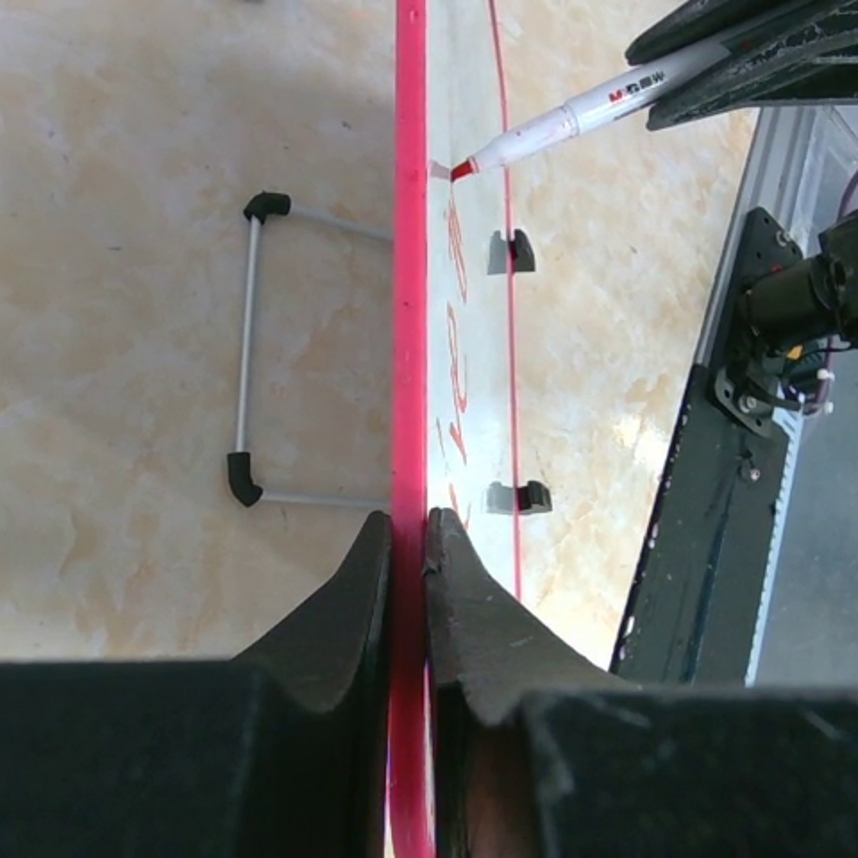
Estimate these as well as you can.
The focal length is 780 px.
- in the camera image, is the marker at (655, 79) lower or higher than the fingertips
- Higher.
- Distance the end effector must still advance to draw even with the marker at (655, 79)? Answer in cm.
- 11.6 centimetres.
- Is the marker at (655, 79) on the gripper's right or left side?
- Right.
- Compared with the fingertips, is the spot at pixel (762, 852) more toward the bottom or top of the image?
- Bottom.
